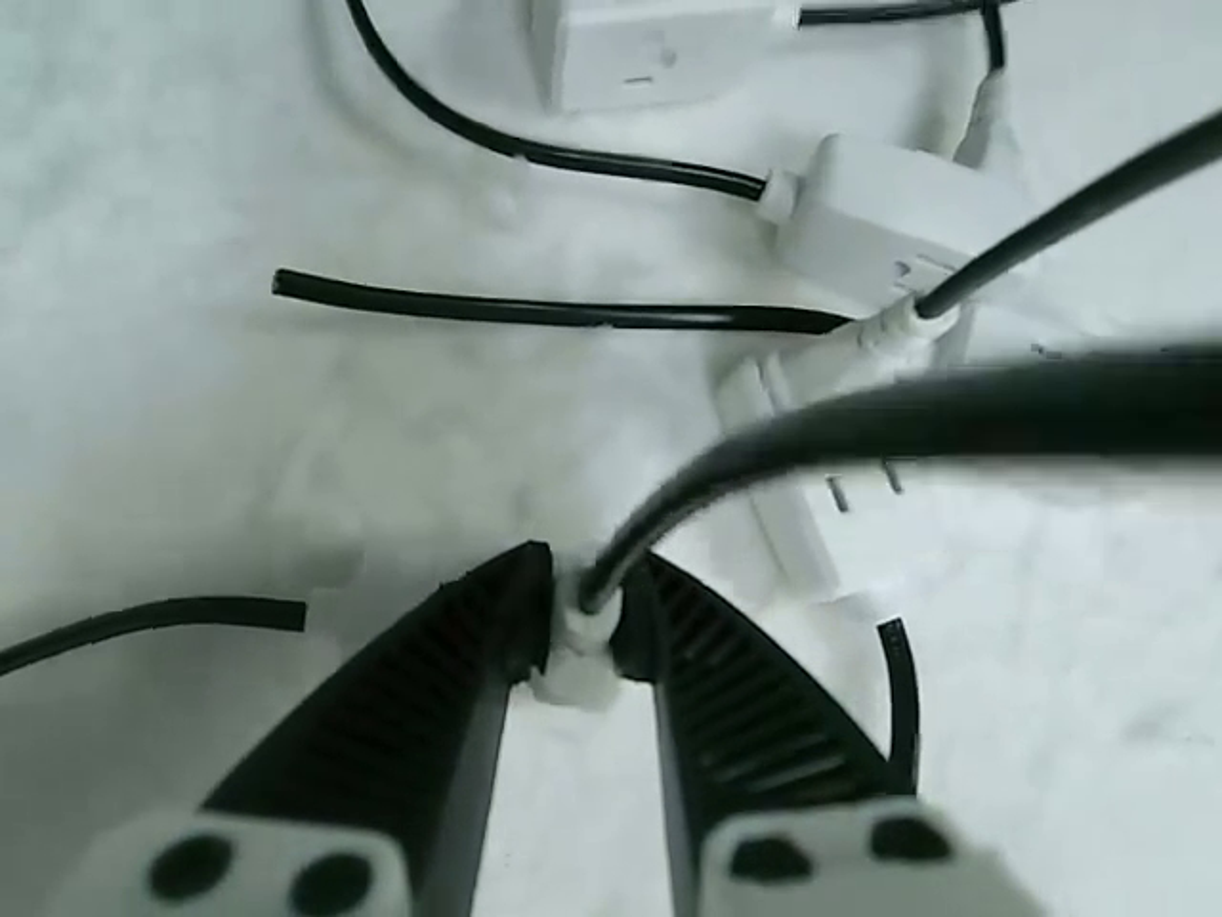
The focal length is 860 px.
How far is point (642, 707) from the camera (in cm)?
16.5
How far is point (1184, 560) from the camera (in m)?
0.192
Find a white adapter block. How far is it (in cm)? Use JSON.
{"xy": [604, 52], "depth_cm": 17.6}
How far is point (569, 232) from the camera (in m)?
0.187
